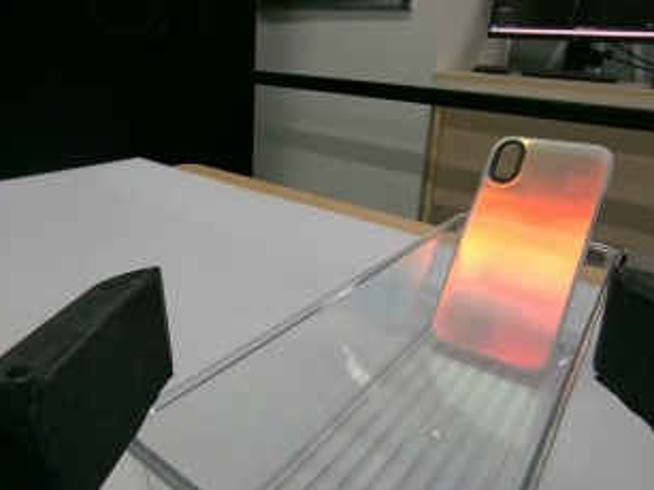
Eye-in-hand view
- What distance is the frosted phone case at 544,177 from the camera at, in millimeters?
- approx. 290 millimeters
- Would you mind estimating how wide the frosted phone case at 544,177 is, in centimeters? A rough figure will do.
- approx. 7 centimeters
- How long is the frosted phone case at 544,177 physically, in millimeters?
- approx. 143 millimeters
